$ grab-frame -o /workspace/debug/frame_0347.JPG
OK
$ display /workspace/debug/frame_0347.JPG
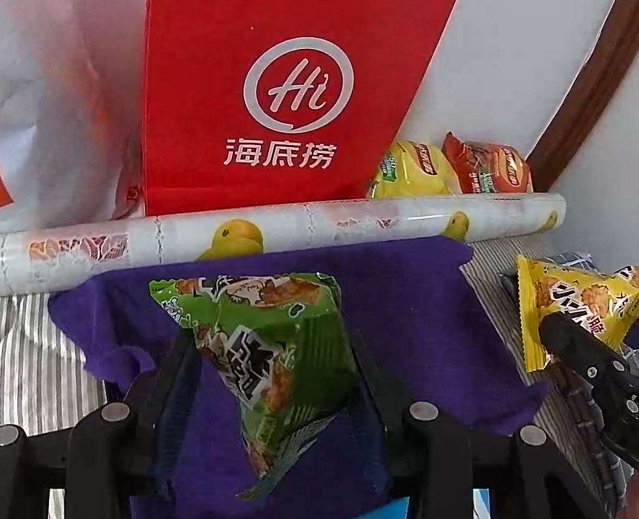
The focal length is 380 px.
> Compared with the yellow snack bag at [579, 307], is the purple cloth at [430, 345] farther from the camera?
Yes
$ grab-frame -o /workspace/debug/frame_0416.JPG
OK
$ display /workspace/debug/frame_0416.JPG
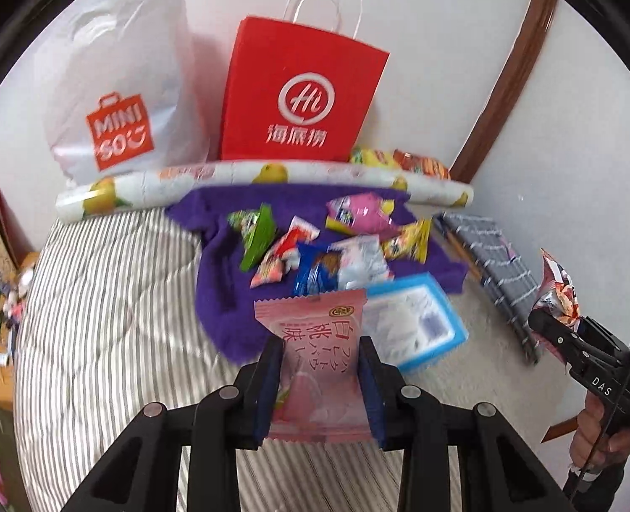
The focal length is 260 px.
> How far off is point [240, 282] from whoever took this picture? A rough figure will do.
About 10 inches
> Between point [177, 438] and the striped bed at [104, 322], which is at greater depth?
The striped bed at [104, 322]
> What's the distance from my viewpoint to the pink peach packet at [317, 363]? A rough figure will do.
About 4 inches
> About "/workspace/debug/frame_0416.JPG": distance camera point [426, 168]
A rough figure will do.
About 23 inches
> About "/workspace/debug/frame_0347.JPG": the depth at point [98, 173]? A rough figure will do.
About 10 inches
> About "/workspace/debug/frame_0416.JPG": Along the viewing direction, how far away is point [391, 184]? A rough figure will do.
About 18 inches
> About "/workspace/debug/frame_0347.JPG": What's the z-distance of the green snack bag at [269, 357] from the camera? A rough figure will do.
About 4 inches
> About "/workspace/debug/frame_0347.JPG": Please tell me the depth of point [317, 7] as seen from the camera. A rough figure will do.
About 8 inches
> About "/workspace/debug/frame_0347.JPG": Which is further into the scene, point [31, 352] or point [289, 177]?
Point [289, 177]
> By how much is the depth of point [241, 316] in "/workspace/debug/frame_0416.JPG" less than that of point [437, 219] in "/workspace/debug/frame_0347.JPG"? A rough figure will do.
7 inches
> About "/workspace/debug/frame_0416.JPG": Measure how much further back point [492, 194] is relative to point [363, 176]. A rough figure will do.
About 8 inches
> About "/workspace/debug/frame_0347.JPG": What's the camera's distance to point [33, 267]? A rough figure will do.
About 8 inches
